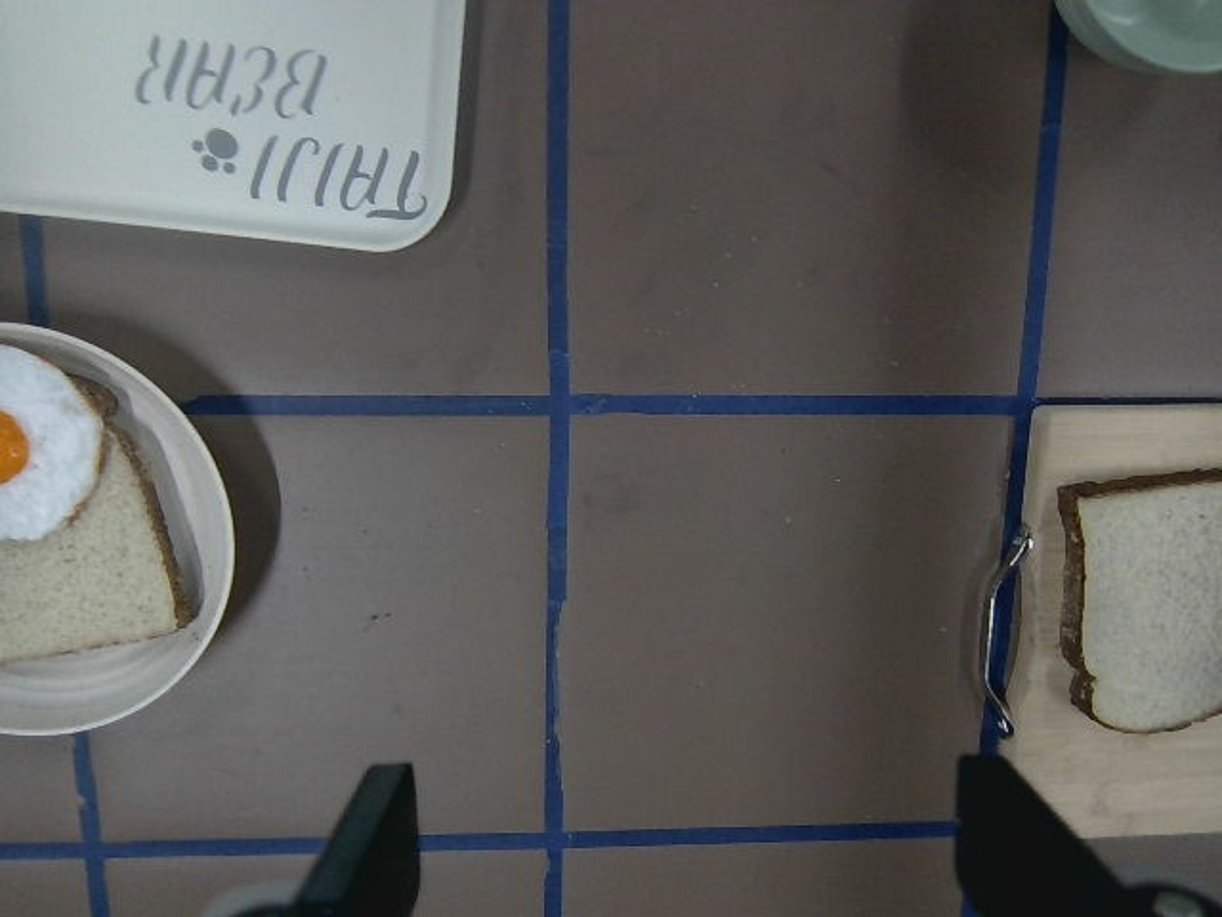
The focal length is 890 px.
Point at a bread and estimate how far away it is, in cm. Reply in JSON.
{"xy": [1142, 535], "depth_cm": 44.1}
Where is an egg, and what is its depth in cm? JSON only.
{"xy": [48, 421], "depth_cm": 40.0}
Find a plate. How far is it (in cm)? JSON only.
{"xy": [270, 119], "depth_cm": 40.4}
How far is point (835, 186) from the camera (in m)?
0.426
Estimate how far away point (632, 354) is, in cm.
43.6
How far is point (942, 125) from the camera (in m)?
0.424
